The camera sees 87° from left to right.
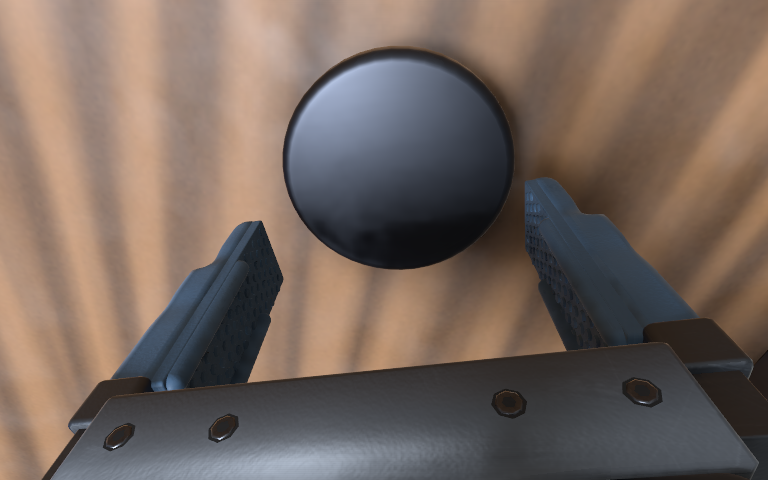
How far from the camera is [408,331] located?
245mm

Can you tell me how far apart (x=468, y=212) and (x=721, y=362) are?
0.103 metres

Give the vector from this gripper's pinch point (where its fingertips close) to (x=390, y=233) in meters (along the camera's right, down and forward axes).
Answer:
(-0.001, 0.000, 0.016)

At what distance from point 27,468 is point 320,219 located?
1.246ft

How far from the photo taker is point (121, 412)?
0.228 feet

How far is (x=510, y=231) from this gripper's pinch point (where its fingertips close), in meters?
0.080

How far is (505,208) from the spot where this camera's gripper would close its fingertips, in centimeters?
7.4

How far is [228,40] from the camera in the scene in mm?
166

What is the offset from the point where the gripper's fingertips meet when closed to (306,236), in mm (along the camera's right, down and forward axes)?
(-44, 1, 59)

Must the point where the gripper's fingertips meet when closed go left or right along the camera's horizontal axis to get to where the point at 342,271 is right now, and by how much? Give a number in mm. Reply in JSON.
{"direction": "left", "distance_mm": 27}

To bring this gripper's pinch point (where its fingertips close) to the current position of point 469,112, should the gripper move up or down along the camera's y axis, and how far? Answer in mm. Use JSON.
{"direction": "up", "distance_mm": 42}

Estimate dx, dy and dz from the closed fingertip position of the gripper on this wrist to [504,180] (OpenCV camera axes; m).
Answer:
(0.042, -0.020, 0.002)

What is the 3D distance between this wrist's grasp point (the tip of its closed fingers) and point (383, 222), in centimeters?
1.5

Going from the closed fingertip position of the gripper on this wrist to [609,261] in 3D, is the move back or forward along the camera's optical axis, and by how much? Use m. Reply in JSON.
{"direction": "back", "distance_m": 0.059}

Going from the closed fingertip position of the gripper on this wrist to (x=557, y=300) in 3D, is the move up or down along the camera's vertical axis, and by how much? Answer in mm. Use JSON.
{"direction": "down", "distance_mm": 20}

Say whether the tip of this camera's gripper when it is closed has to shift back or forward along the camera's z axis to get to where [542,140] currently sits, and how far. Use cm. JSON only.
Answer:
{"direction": "forward", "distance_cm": 2.9}

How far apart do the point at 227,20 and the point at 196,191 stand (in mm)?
81

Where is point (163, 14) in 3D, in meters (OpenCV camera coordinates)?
(-0.087, -0.089, 0.162)

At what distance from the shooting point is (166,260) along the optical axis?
224mm

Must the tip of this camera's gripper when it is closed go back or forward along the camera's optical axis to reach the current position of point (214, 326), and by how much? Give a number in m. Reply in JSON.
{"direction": "back", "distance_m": 0.047}
